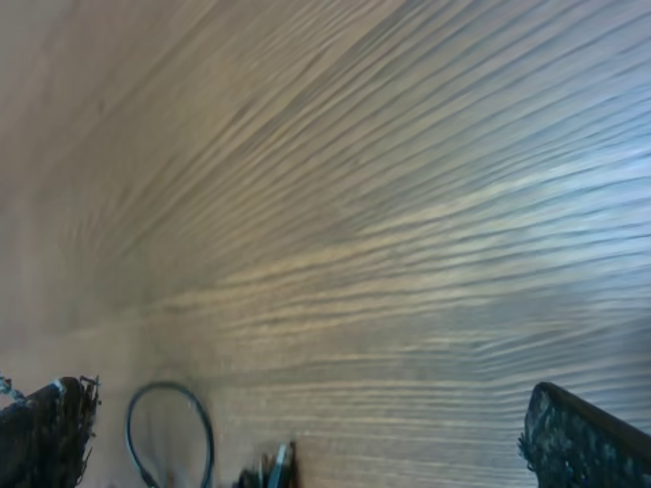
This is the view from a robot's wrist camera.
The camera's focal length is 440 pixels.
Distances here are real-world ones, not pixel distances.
Please give distance of the point at column 159, row 90 from the point at column 35, row 400.
14.8 inches
how much behind the point at column 440, row 354 is the point at column 143, row 327
7.2 inches
What's nearer the camera in this picture, the point at column 132, row 452 or the point at column 567, row 419?
The point at column 567, row 419
Which is the far one, the point at column 159, row 90 or the point at column 35, row 400?
The point at column 159, row 90
Quick one: depth of the point at column 468, row 100?
8.8 inches
